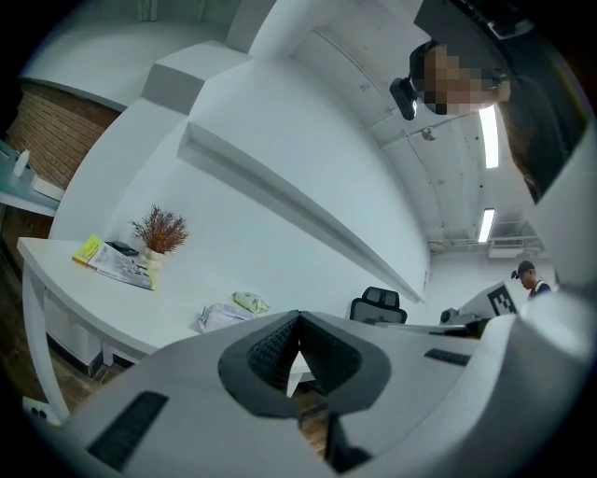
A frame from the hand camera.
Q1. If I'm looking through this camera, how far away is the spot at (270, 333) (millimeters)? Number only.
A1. 75

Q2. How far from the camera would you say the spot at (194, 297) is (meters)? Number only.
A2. 0.496

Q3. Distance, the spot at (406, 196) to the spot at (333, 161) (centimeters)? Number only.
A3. 207.7

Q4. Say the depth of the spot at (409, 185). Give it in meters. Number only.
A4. 2.199

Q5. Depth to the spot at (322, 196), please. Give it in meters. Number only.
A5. 0.992

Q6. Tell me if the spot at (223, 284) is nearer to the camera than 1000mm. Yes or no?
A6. Yes.

